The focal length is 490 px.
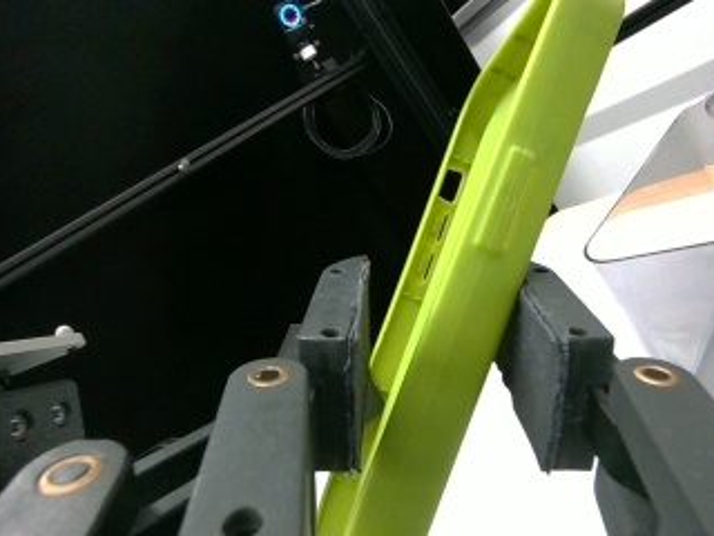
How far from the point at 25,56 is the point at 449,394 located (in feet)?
4.430

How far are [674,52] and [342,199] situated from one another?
952mm

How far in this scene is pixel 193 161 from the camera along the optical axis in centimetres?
121.6

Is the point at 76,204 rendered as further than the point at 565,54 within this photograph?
Yes

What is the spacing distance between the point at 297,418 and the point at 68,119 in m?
1.307

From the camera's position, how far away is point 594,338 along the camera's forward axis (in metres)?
0.071

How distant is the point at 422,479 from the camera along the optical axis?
10.9 centimetres

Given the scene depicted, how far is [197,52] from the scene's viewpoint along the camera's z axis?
1.263m

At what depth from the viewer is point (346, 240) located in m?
1.407

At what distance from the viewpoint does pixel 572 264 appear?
1.391ft

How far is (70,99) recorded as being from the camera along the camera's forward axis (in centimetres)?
114.7

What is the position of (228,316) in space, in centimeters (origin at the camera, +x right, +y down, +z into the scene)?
(-32.4, 12.3, 126.1)

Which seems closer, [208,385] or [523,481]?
[523,481]

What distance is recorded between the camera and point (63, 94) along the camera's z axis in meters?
1.142

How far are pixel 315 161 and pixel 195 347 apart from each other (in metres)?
0.594

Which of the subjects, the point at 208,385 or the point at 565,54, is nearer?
the point at 565,54

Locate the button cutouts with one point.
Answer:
(449,186)

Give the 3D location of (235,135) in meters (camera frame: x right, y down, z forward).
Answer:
(-0.305, -0.336, 1.251)
